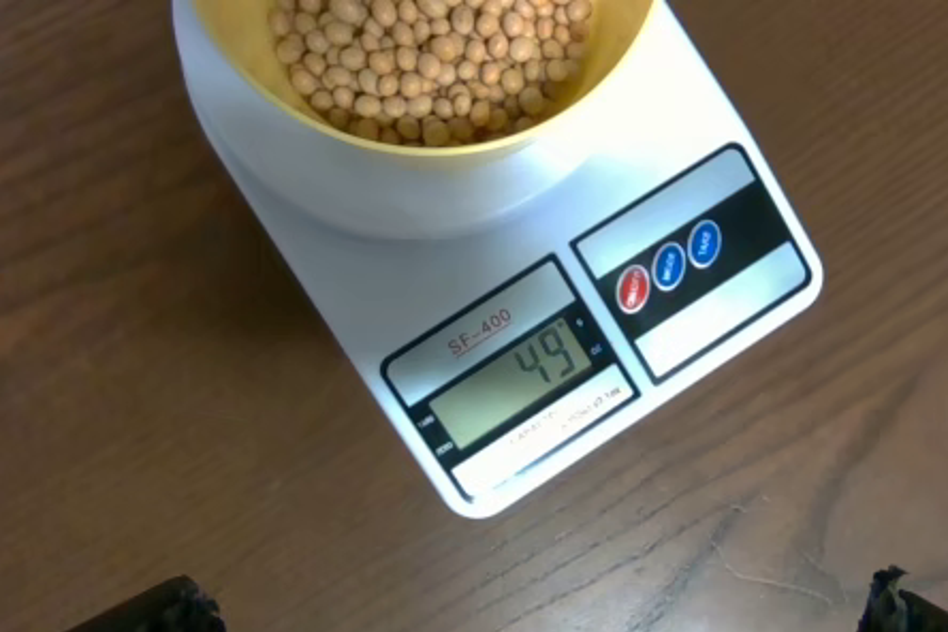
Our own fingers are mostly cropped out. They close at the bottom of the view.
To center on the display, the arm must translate left.
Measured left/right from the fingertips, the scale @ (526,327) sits 5mm to the left.
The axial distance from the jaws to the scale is 139mm.
